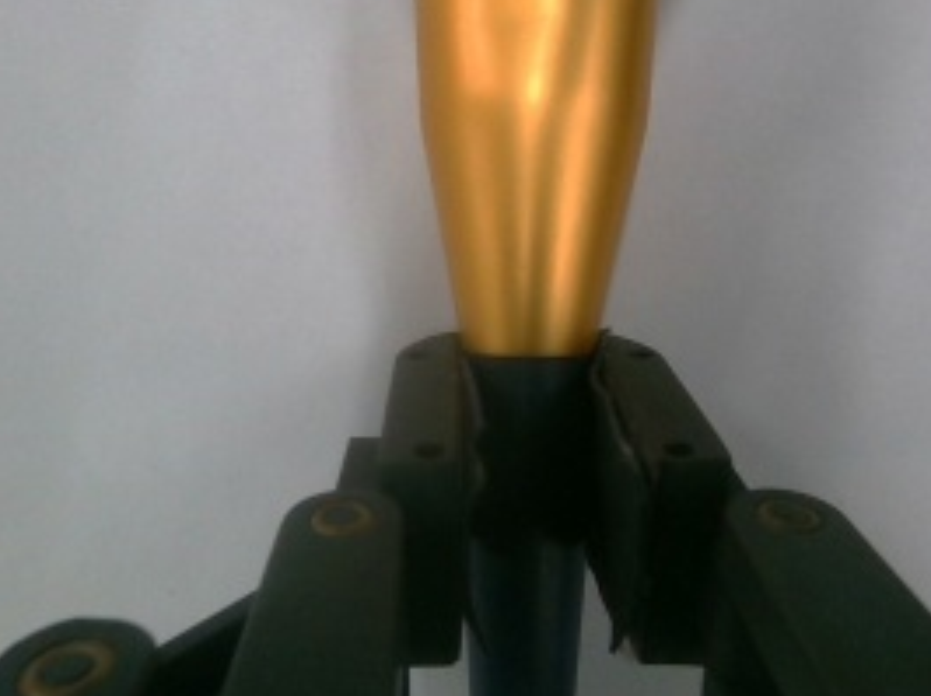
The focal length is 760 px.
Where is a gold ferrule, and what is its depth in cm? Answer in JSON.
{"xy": [537, 22], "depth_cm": 7.7}
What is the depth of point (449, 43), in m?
0.08
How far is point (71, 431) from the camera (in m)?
0.11
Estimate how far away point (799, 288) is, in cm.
11.1
